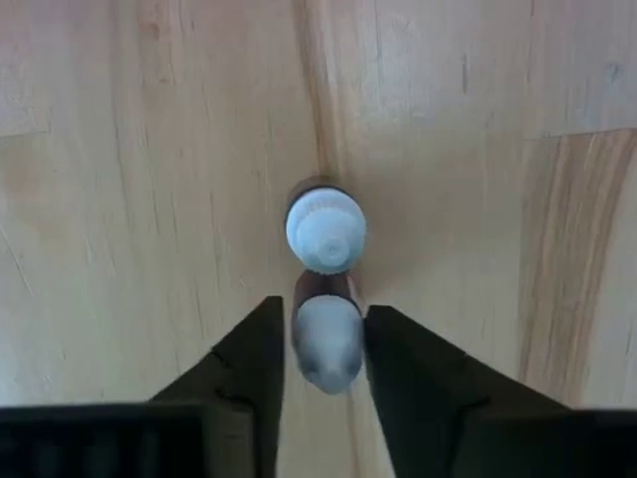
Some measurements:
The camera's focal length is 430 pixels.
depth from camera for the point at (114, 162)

12.0 centimeters

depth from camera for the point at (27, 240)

12.4 centimeters

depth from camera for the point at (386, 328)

9.0 centimeters

